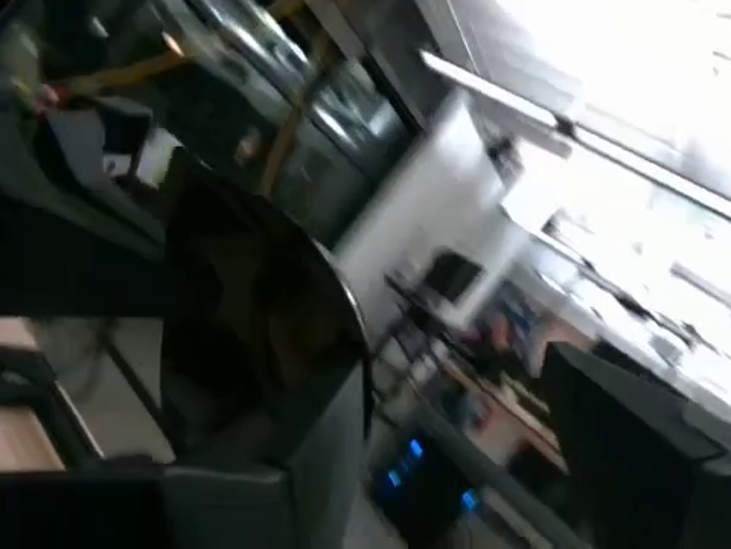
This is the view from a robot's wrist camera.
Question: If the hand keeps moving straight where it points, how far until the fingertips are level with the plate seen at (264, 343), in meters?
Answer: 0.008 meters

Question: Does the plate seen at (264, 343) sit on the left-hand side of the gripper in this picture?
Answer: yes

